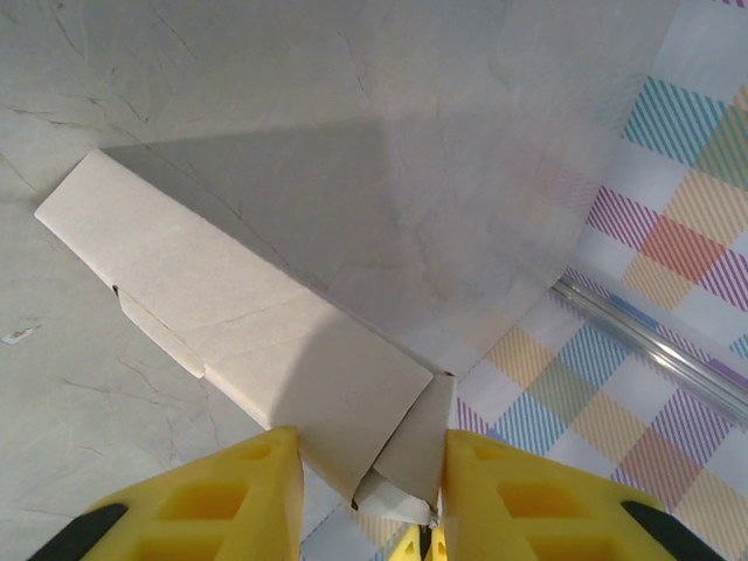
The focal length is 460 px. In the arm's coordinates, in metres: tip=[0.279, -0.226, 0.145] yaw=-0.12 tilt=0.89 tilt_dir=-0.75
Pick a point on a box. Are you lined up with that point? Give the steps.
Box: at (234, 317)
Spot straight below the gripper: (216, 299)
Offset right in the picture: about 0.000 m
Offset up in the picture: about 0.004 m
Picture right, in the arm's axes = (cos(yaw), sin(yaw)) = (cos(-0.12), sin(-0.12)) = (0.993, -0.120)
Picture up, in the arm's axes = (-sin(yaw), cos(yaw)) = (0.120, 0.993)
Move = offset right * picture right + offset up * picture up = 0.000 * (0.993, -0.120) + 0.004 * (0.120, 0.993) = (0.000, 0.004) m
Target = tip + move = (0.279, -0.226) + (0.000, 0.004) = (0.279, -0.222) m
Length of the move = sqrt(0.000^2 + 0.004^2) = 0.004 m
Lined up (within 0.02 m)? 0.004 < 0.02, so yes
